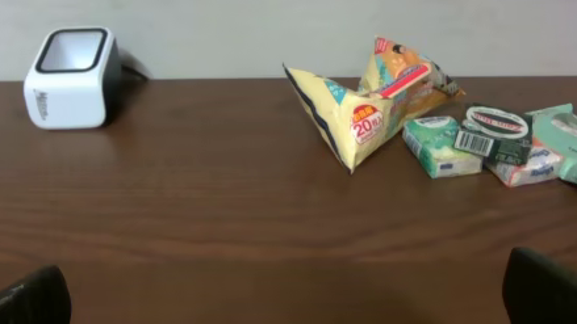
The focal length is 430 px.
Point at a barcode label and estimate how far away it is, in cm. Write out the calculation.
Pixel: (473, 143)
Endpoints: (456, 139), (490, 147)
Size in pixels = sqrt((490 - 456)^2 + (147 - 139)^2) = 35 px
Actual size ≈ 3.1 cm
Distance = focal length * actual size / size in pixels = 430 * 3.1 / 35 = 38.1 cm
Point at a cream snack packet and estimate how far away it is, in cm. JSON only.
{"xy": [360, 117], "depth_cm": 41.3}
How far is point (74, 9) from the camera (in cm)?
56.1
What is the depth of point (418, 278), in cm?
30.7
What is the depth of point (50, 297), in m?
0.08
